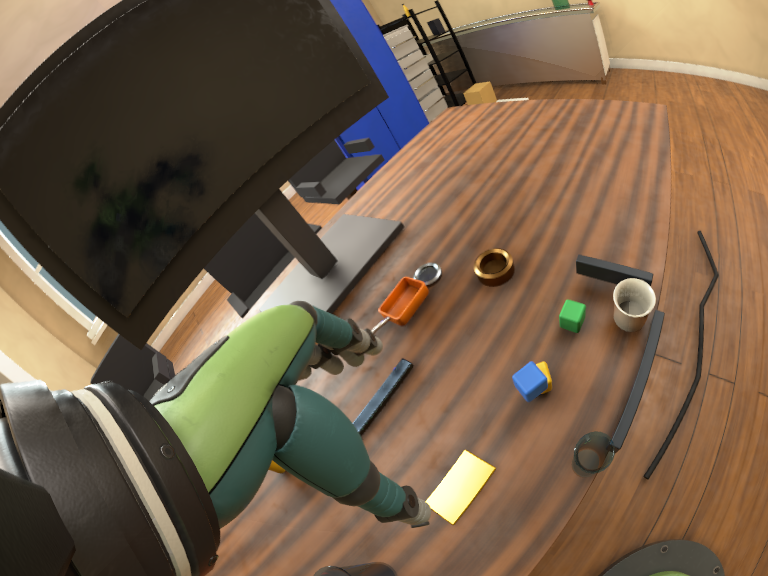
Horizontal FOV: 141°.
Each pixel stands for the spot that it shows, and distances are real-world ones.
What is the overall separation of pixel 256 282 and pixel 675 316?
1958mm

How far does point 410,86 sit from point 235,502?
3058 mm

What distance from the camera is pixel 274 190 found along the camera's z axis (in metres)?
0.562

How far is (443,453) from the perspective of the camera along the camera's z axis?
1.199 ft

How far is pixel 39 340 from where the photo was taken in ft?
5.712

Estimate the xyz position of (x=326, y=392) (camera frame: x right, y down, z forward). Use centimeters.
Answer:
(-10.1, 18.4, 52.4)

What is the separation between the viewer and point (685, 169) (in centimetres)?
116.2

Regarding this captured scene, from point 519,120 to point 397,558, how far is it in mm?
1092

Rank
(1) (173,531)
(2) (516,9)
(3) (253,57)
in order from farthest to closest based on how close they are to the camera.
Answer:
(2) (516,9) → (3) (253,57) → (1) (173,531)

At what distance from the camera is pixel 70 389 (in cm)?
178.1

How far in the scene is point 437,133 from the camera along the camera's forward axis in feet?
3.311

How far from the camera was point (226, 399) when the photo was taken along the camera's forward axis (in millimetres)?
73

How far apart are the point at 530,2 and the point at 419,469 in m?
4.423

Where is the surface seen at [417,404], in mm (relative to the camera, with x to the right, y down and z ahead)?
(49, 169, 431)

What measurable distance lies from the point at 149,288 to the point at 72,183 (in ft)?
0.769

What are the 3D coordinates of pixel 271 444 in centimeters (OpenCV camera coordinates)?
(-3.2, 4.5, 7.8)

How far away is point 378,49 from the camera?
2086 mm

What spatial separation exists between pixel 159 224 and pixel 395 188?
636 mm

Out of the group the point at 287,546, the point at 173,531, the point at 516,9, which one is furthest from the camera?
the point at 516,9

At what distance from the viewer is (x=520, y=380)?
1.045 feet

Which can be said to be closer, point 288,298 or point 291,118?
point 291,118

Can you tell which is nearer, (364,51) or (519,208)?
(519,208)

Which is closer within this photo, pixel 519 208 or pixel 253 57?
pixel 253 57
